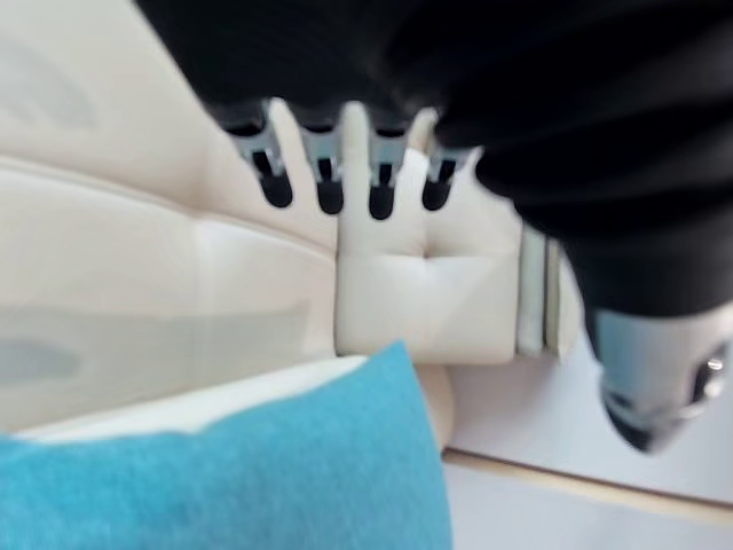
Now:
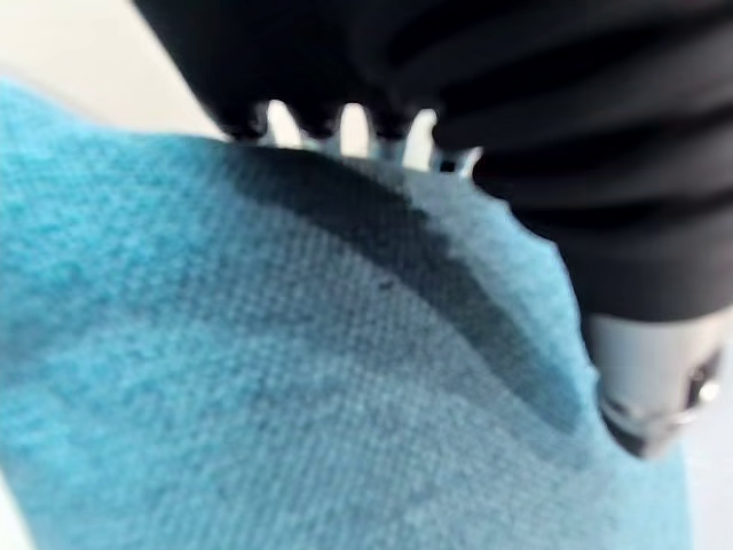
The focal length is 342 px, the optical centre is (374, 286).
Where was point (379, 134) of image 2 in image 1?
on the gripper
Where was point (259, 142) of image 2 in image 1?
on the gripper
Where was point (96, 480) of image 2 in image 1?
out of view
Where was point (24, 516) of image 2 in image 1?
out of view
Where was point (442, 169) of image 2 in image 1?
on the gripper
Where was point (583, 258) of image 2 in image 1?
on the gripper
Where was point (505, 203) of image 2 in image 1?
on the gripper
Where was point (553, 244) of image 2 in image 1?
on the gripper
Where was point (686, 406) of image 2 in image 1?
on the gripper
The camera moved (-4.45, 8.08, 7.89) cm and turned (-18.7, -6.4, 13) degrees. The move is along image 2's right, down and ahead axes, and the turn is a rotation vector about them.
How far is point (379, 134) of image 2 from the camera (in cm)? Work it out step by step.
Match in image 1: it moves with the camera, so can't triangulate
Depth ≈ 11.2 cm
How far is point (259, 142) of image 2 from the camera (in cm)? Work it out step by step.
Match in image 1: it moves with the camera, so can't triangulate
Depth ≈ 9.5 cm
